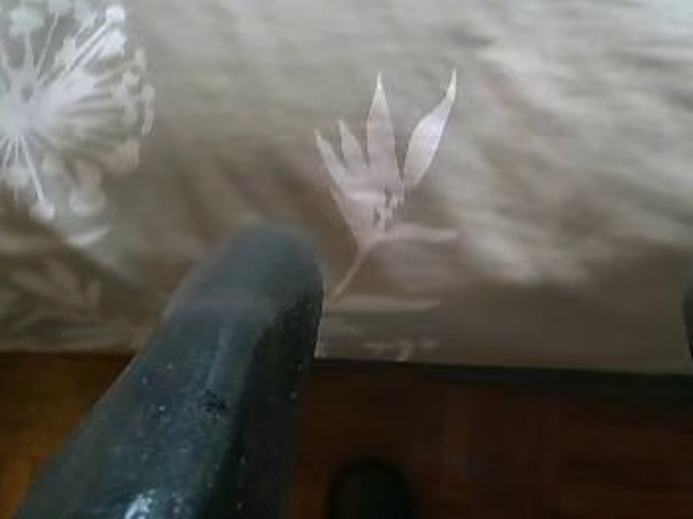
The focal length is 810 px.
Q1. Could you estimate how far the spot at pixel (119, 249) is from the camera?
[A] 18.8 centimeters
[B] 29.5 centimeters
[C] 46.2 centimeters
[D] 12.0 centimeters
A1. B

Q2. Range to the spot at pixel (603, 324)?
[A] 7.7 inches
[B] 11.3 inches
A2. B

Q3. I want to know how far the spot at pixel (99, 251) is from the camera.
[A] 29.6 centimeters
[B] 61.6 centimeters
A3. A

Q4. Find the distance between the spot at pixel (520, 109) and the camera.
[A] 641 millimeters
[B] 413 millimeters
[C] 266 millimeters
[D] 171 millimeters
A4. C

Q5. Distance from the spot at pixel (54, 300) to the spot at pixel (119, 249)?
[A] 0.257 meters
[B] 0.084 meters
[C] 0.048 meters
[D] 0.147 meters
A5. C

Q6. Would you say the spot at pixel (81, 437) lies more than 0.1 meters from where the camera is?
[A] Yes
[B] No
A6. B

